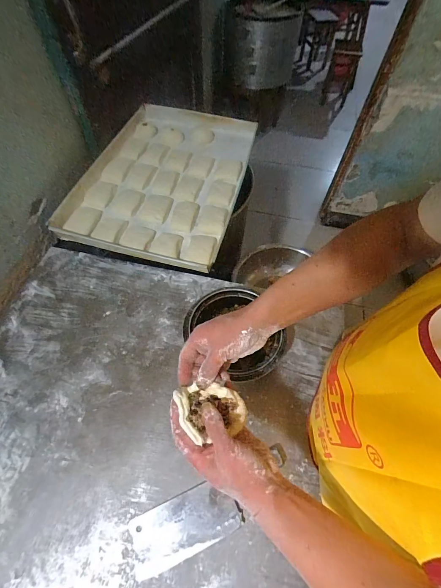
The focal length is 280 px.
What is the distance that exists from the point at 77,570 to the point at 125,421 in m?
0.210

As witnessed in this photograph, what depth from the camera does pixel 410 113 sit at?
3.953 feet

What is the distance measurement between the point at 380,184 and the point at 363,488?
5.380 feet

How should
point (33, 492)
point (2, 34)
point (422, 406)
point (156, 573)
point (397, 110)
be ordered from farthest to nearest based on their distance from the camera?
point (397, 110), point (2, 34), point (33, 492), point (156, 573), point (422, 406)

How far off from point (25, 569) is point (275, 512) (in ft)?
1.398

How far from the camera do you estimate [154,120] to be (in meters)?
0.990

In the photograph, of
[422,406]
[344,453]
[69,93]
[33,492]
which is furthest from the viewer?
[69,93]

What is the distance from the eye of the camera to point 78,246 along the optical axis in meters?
0.764

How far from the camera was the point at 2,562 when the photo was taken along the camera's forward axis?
433 mm

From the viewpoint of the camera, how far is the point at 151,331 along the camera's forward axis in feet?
2.079

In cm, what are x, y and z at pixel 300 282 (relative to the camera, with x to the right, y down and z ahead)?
(10.4, -1.5, 36.7)

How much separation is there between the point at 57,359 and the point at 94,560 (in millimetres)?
352

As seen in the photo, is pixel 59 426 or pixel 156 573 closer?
pixel 156 573

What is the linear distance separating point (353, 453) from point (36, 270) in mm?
784

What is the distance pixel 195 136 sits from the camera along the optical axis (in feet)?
3.162

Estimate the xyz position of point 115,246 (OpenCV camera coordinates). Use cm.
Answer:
(-25.4, -11.4, 68.3)

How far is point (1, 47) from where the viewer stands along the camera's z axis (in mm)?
585

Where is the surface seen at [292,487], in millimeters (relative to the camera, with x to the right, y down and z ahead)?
(81, 217, 315)

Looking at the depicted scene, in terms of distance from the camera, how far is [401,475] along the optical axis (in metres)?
0.243

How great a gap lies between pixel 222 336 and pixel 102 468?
361 millimetres

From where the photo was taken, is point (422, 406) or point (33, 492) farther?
point (33, 492)

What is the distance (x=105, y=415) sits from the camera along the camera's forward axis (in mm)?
541

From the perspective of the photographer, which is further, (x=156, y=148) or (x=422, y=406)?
(x=156, y=148)
